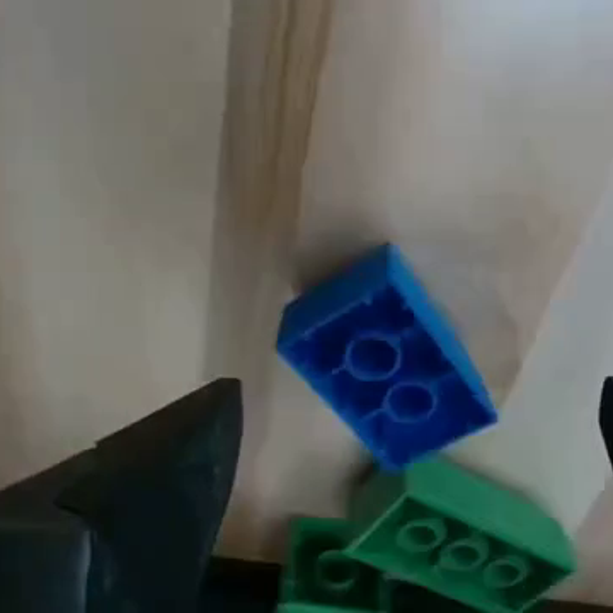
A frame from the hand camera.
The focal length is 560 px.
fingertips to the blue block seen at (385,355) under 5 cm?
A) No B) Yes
B
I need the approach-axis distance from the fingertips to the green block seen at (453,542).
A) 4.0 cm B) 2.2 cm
A
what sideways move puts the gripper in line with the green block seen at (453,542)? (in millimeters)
Right 16 mm
